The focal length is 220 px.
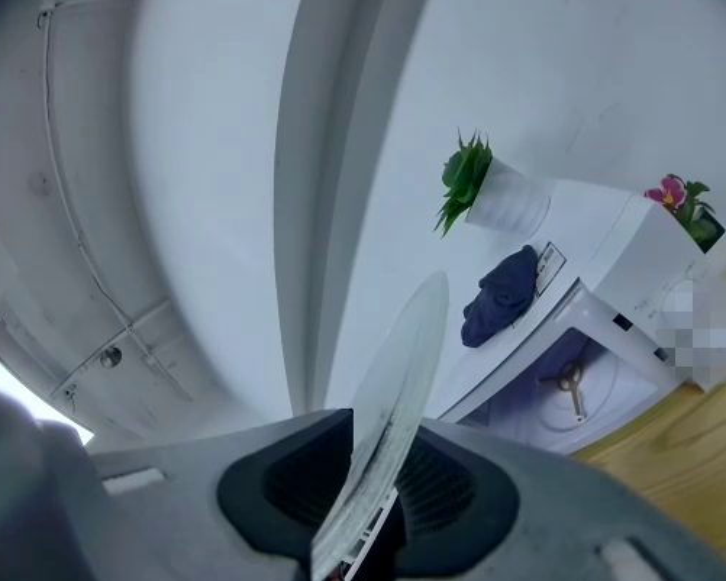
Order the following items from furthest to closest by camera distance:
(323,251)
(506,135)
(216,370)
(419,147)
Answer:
(216,370) → (323,251) → (419,147) → (506,135)

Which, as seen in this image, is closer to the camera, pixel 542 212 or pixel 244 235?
pixel 542 212

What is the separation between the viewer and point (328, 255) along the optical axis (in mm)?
664

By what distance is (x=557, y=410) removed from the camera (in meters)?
0.267

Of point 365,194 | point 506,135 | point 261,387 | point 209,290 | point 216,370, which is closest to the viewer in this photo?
point 506,135

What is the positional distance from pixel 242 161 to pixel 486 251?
59.1 cm

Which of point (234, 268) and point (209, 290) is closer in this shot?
point (234, 268)

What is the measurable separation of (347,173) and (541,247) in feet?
1.475

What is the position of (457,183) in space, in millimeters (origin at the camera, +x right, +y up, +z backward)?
(120, 142, -258)

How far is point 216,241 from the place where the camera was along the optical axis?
2.178ft

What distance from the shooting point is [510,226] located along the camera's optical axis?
0.903 feet

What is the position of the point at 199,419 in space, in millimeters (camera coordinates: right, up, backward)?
(-2110, -1586, -2162)

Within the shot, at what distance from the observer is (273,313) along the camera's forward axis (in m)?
0.692

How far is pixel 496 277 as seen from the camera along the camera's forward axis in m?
0.230

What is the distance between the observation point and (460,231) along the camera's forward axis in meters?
0.455

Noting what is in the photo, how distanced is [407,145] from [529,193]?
0.915 ft

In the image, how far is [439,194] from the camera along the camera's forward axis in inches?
17.32

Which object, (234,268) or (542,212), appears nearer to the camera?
(542,212)

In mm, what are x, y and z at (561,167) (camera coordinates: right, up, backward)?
(365, 241, -295)

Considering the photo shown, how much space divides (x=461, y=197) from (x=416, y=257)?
10.55 inches

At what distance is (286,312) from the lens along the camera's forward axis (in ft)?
2.313

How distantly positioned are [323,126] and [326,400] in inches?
50.21

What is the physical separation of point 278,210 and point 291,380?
0.825 metres
